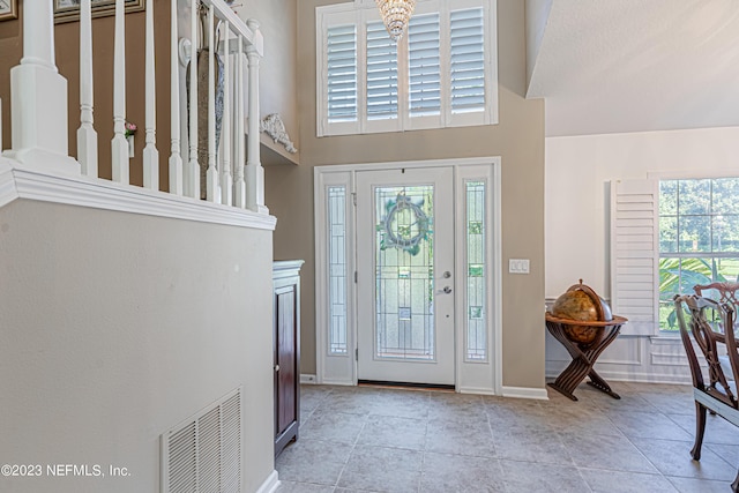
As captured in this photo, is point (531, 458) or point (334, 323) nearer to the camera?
point (531, 458)

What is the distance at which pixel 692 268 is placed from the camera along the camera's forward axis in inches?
146

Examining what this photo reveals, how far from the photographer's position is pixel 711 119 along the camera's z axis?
3.45m

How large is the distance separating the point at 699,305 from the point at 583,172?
2.02 m

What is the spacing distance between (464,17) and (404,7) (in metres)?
1.36

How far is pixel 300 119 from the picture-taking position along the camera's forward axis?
3.70m

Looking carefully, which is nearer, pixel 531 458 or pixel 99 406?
pixel 99 406

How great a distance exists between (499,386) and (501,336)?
0.45m

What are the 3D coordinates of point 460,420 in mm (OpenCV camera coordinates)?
(694, 1334, 2826)

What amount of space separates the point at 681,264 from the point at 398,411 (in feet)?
10.5

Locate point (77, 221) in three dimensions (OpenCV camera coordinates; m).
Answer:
(-0.78, -0.07, 0.98)

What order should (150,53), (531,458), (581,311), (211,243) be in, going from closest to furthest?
(150,53), (211,243), (531,458), (581,311)

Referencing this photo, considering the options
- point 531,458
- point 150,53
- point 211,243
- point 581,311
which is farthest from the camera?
point 581,311

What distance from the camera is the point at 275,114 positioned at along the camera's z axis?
308 centimetres

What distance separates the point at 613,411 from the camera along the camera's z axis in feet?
9.85

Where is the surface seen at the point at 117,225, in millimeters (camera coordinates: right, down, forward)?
(-753, -62, 1102)

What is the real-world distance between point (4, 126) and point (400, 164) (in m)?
2.77

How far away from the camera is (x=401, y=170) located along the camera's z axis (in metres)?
3.54

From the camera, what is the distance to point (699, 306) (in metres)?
2.15

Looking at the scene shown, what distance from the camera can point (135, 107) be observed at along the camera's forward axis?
205 cm

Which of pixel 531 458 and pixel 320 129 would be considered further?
pixel 320 129

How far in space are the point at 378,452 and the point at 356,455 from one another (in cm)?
15

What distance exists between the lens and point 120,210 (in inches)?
43.6
